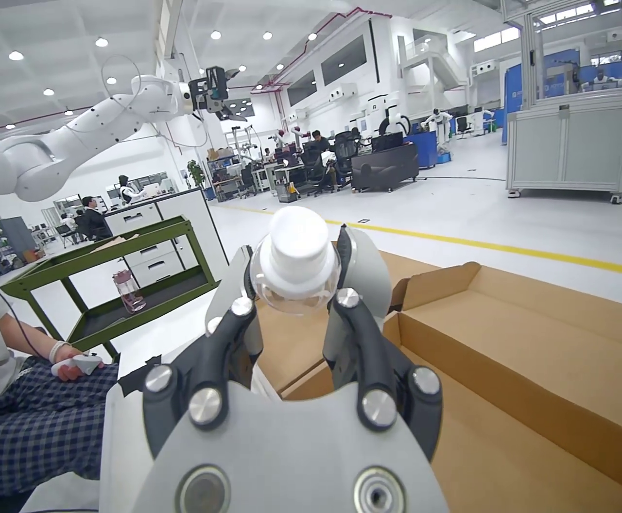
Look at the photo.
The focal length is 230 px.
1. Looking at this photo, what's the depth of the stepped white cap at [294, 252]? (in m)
0.08
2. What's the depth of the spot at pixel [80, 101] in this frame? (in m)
5.50
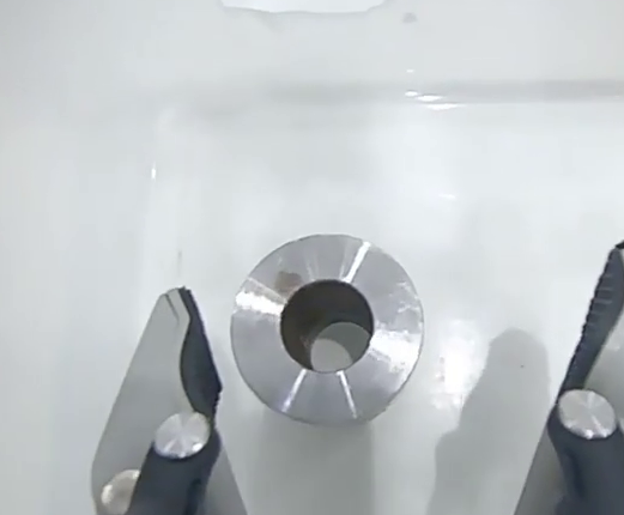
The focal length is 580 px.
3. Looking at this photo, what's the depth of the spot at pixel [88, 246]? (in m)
0.18
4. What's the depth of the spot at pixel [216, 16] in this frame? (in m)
0.16
